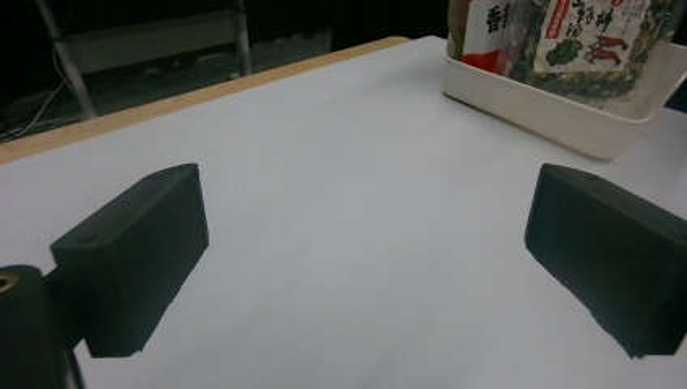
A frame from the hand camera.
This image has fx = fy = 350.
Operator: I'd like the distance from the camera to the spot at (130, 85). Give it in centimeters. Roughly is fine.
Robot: ~186cm
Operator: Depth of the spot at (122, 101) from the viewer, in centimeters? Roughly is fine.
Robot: ~173cm
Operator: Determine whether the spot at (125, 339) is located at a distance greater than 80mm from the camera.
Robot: no
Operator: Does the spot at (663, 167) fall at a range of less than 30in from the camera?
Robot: yes
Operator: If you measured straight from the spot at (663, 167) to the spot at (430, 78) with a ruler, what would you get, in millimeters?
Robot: ~289mm
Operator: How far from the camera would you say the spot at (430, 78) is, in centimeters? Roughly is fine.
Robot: ~51cm
